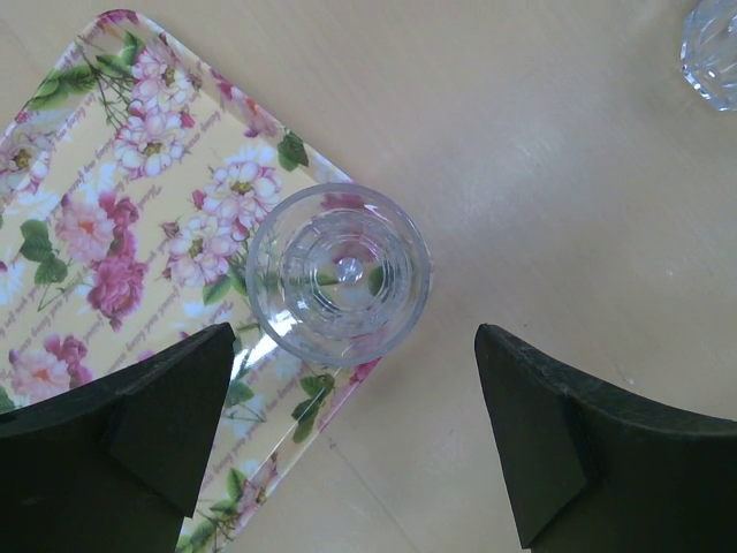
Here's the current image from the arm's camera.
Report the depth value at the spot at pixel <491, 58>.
That's 23cm.

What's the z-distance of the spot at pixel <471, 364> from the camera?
Its depth is about 23cm.

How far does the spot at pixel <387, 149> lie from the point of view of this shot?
About 23cm.

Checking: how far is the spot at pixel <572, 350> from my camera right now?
It's roughly 23cm from the lens.

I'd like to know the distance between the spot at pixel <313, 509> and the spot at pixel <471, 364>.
roughly 11cm

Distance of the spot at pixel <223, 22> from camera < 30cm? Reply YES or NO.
YES

